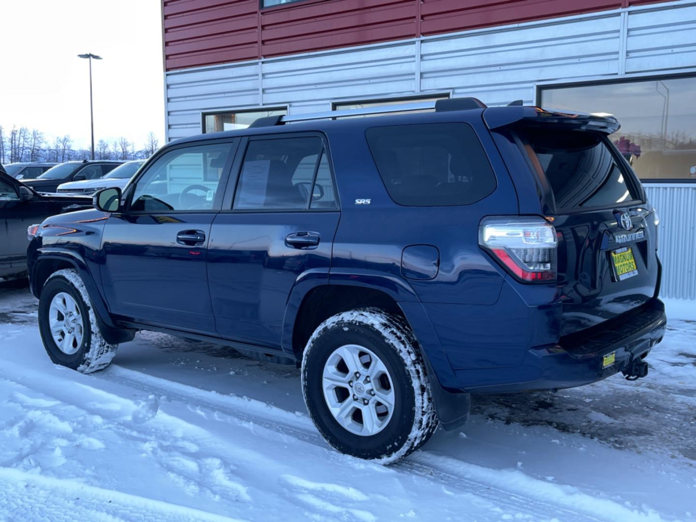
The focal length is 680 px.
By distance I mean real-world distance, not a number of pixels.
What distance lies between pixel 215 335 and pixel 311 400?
3.13ft

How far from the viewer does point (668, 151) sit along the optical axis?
7.45 m

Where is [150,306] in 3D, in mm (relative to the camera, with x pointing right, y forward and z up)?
(-1381, 4723, -316)

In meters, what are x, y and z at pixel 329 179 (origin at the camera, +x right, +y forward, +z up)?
(-0.10, 3.83, 0.46)

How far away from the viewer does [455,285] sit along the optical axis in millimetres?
3217

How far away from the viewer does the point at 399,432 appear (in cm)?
342

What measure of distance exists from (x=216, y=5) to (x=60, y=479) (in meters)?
9.18

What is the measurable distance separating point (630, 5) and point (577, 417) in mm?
5070

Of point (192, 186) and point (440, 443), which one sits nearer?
point (440, 443)

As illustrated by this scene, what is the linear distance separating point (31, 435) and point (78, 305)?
154 cm

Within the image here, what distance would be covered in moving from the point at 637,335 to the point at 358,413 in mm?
1521

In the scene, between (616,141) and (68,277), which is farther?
(616,141)

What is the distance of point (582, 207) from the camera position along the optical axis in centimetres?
337

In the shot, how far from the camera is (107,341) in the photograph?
516 cm

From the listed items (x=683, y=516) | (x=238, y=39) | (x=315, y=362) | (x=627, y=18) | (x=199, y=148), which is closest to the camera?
(x=683, y=516)

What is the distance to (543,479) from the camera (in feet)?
11.2

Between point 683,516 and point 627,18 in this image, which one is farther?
point 627,18

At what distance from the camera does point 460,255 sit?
10.5 feet

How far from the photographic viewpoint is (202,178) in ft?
15.3

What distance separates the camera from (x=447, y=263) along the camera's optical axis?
3.24 m

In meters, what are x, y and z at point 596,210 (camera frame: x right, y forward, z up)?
(1.26, 3.42, 0.25)

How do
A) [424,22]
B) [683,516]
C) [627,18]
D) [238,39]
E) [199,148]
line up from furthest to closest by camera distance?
[238,39] → [424,22] → [627,18] → [199,148] → [683,516]

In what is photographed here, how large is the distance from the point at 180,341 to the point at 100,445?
271 cm
